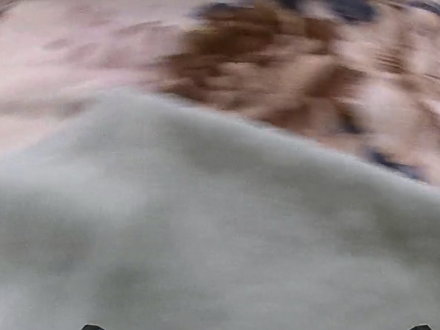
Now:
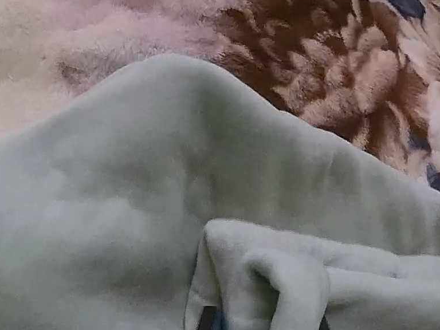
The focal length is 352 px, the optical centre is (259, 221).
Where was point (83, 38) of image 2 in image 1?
[78, 89]
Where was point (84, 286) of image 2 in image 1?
[53, 221]
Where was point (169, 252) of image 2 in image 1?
[105, 207]
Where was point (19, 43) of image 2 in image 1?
[44, 96]
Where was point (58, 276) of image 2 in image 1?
[41, 214]
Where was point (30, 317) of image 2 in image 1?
[23, 236]
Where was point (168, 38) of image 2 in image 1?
[128, 82]
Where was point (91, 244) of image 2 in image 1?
[59, 198]
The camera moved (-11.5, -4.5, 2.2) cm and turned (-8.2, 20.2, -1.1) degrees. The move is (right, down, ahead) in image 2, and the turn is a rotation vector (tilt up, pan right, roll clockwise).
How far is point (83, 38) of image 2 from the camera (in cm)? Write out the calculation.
Same point in image 1: (78, 89)
Lens distortion: too large to triangulate
Depth by eye ≈ 11.8 cm
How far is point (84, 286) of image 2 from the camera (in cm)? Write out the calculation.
Same point in image 1: (53, 221)
Lens distortion: too large to triangulate
Depth by eye ≈ 10.2 cm
